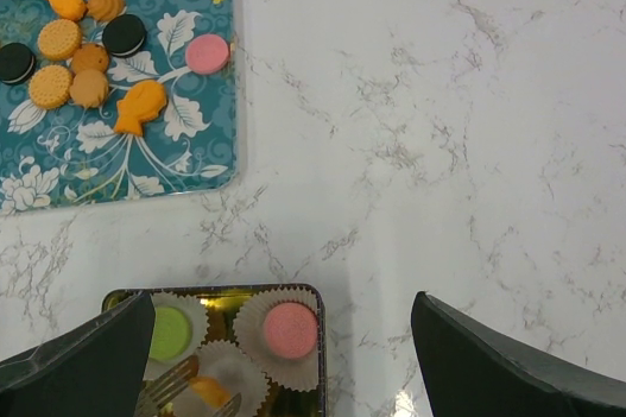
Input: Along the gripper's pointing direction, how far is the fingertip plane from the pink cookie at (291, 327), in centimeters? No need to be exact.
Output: Roughly 11 centimeters
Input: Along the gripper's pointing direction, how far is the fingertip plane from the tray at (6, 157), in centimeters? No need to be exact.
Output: Roughly 29 centimeters
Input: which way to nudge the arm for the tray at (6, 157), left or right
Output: Left
